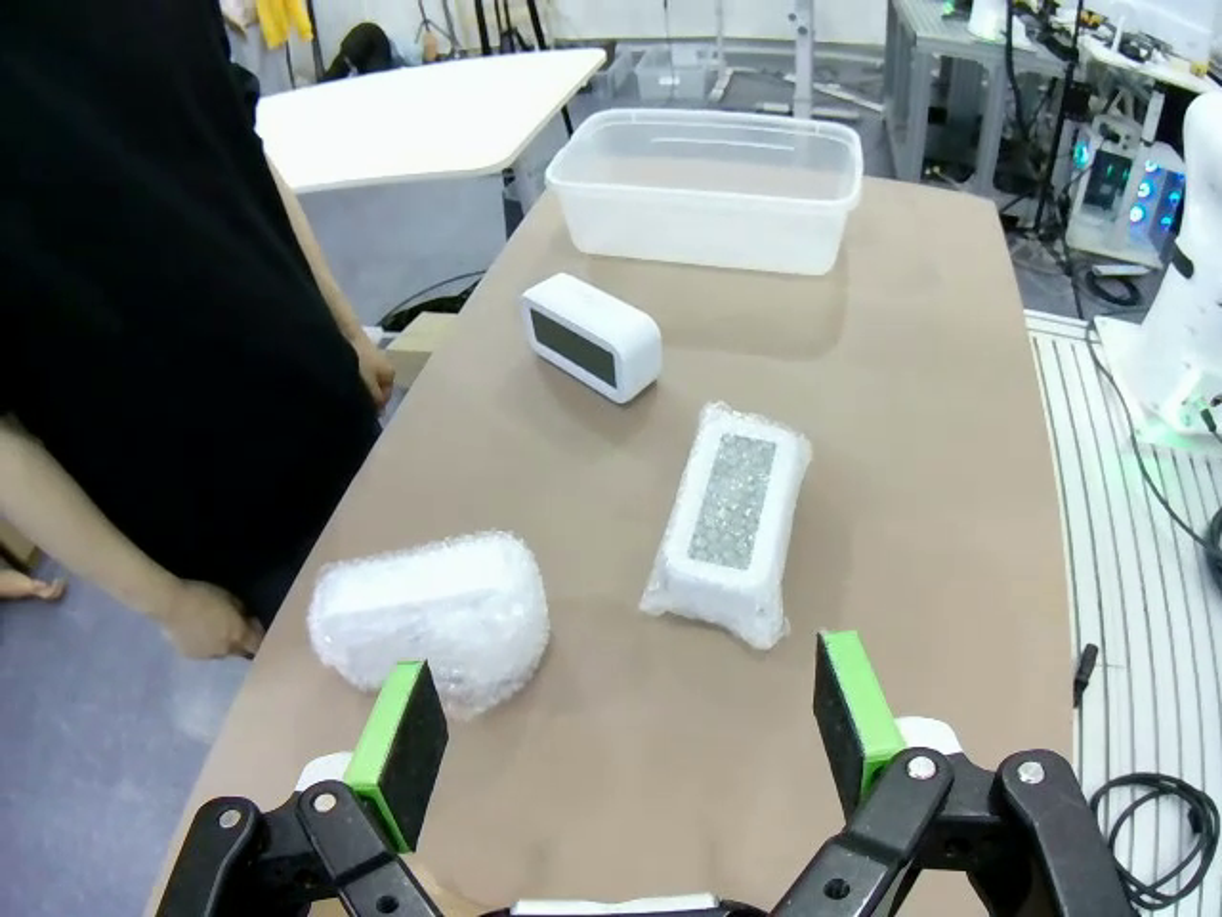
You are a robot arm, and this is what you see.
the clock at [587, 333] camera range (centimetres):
57
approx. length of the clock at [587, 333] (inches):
5
